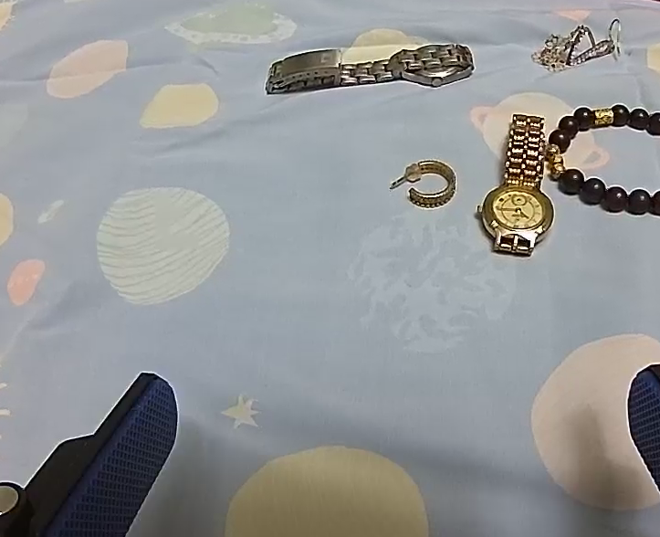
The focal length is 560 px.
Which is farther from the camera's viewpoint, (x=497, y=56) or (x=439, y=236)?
(x=497, y=56)

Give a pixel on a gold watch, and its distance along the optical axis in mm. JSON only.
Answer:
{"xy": [520, 188], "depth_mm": 174}

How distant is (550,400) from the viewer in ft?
0.456

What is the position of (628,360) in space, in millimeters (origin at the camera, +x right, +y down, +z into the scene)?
(81, 27, 140)

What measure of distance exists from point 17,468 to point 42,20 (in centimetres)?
28.6

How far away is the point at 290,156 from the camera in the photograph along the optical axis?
0.204 meters

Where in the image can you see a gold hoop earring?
(429, 184)

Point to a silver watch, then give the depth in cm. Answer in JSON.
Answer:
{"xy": [372, 67], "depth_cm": 22.4}

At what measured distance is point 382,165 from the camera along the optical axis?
0.195 metres

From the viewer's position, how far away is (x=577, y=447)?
5.13 inches

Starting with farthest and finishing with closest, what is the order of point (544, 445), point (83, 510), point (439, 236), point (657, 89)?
point (657, 89) > point (439, 236) > point (544, 445) > point (83, 510)

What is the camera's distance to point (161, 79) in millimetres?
244

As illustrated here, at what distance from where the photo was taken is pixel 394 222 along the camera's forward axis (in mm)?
180

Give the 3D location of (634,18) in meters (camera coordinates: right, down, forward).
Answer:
(0.145, -0.120, 0.225)

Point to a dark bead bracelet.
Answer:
(646, 163)

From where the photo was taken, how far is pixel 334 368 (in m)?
0.155

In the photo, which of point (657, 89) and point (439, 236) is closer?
point (439, 236)

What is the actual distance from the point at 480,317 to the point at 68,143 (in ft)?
0.620

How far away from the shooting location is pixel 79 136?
0.758 ft

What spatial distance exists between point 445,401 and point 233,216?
94mm

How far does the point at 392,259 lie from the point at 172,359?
7.3 cm
